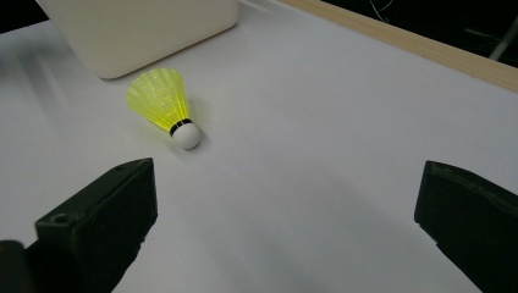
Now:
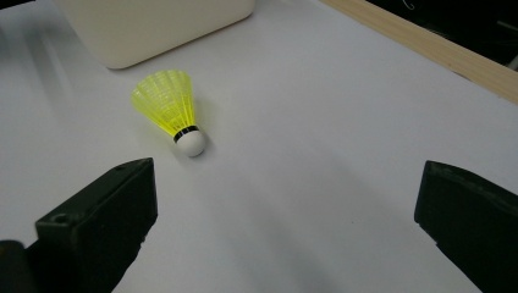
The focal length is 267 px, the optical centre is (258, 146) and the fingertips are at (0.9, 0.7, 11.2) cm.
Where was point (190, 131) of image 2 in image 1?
[184, 124]
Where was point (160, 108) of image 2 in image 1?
[155, 103]
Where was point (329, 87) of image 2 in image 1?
[315, 81]
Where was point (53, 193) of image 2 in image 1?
[52, 193]
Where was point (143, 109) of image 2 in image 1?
[139, 106]
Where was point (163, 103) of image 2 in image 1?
[157, 98]
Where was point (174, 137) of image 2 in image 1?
[169, 131]
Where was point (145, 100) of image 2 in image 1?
[140, 97]
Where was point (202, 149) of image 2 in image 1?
[197, 141]
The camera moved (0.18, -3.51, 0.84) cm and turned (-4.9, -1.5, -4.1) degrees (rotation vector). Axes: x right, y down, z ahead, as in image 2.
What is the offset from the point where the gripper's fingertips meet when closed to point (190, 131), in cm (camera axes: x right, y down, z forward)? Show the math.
Match in image 1: (184, 124)
Lens distortion: small
Corrected for the turn = (184, 124) rotated by (4.9, 1.5, 4.1) degrees = (193, 96)
Shift in y = 96 - 131 = -35 px
Pixels from centre = 96 - 146 = -50 px
Depth = (focal length × move down - pixels from centre × move ahead) / shift = (267 × (-3.51) - (-50) × 0.84) / (-35) = (-937.17 - (-42)) / (-35) = -895.17 / (-35) = 25.6 cm
Right of the camera = (x - centre x) × depth / focal length = (190 - 258) × 25.6 / 267 = -6.5 cm
Down from the camera = (y - centre y) × depth / focal length = (131 - 146) × 25.6 / 267 = -1.4 cm
Offset = (right, down, depth) - fingertips = (-6.5, -1.4, 25.6) - (0.9, 0.7, 11.2) = (-7.4, -2.1, 14.4) cm
Would closing now pinch that exact spot? no
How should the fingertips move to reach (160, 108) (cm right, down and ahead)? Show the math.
Match in image 1: (155, 103)
Lens distortion: small
Corrected for the turn = (155, 103) rotated by (4.9, 1.5, 4.1) degrees = (165, 73)
Shift in y = 73 - 108 = -35 px
Pixels from centre = 73 - 146 = -73 px
Depth = (focal length × move down - pixels from centre × move ahead) / shift = (267 × (-3.51) - (-73) × 0.84) / (-35) = (-937.17 - (-61.32)) / (-35) = -875.85 / (-35) = 25.0 cm
Right of the camera = (x - centre x) × depth / focal length = (160 - 258) × 25.0 / 267 = -9.2 cm
Down from the camera = (y - centre y) × depth / focal length = (108 - 146) × 25.0 / 267 = -3.6 cm
Offset = (right, down, depth) - fingertips = (-9.2, -3.6, 25.0) - (0.9, 0.7, 11.2) = (-10.1, -4.3, 13.8) cm
Would closing now pinch that exact spot? no
